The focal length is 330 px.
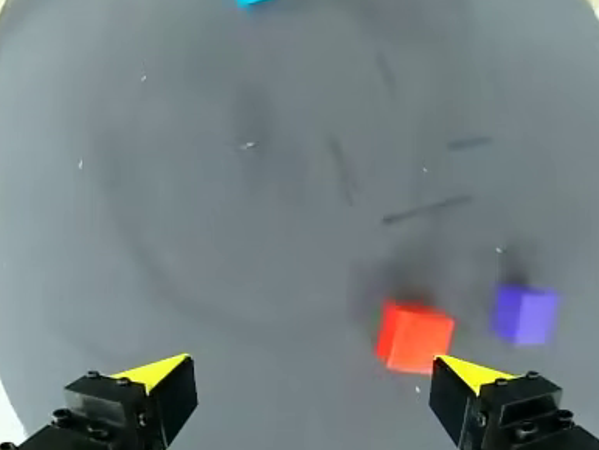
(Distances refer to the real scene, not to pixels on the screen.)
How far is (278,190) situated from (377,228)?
0.060m

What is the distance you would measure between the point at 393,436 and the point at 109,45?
34.9 centimetres

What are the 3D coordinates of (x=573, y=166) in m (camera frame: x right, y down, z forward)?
(0.201, -0.048, 0.178)

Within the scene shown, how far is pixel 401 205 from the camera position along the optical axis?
0.182m

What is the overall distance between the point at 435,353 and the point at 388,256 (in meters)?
0.060

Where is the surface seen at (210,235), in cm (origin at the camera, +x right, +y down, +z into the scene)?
(-5.1, 0.5, 18.5)

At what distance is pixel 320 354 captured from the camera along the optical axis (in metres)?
0.179

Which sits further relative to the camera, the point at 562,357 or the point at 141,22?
the point at 141,22

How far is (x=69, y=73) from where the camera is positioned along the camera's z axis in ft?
0.645

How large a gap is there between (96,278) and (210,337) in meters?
0.088

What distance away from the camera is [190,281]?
0.184 metres

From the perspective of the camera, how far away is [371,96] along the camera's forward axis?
0.610 ft

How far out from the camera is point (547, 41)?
184 mm

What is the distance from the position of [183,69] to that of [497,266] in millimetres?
239

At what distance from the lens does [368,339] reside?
0.586 feet

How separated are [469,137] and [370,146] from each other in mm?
66

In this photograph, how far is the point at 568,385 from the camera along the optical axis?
0.170 meters

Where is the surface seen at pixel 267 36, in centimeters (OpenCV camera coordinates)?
(-2.3, -12.5, 19.1)

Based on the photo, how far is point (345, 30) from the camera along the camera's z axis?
7.45 inches
